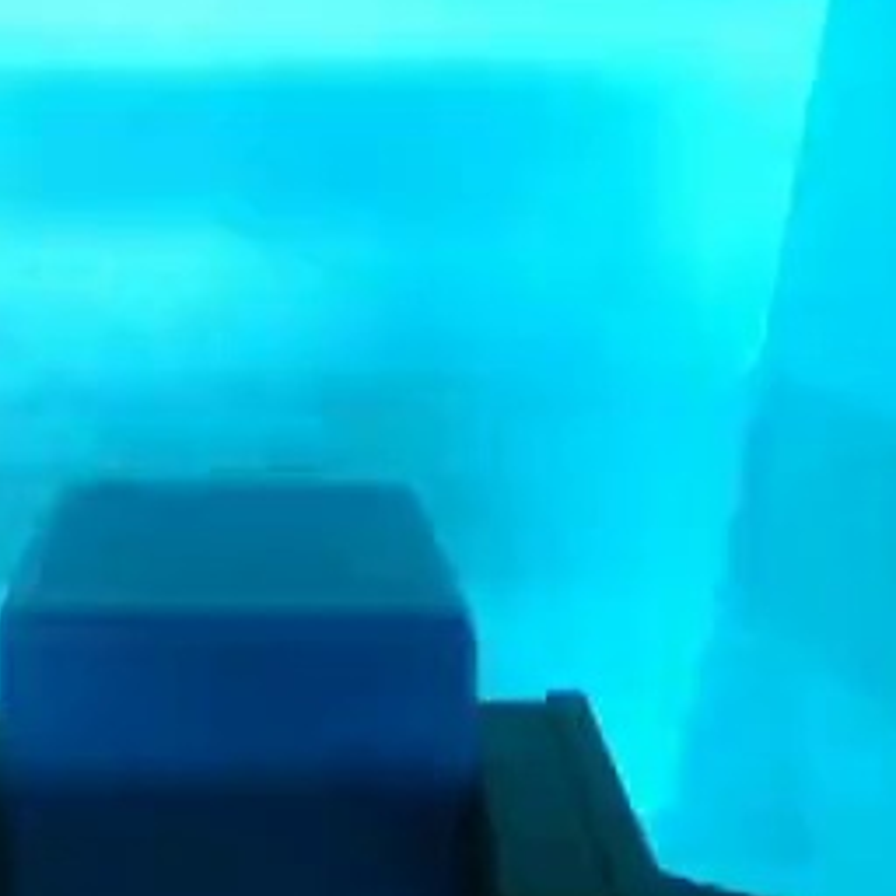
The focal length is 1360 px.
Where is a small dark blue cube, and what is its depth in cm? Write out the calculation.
Location: (232, 663)
Endpoints: (5, 770), (474, 770)
Size in pixels = 474 − 5 = 469 px
Real size ≈ 4.2 cm
Distance from the camera = focal length × real size ÷ size in pixels = 1360 × 4.2 ÷ 469 = 12.2 cm
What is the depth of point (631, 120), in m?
0.282
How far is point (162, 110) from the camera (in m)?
0.274
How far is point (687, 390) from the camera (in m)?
0.303
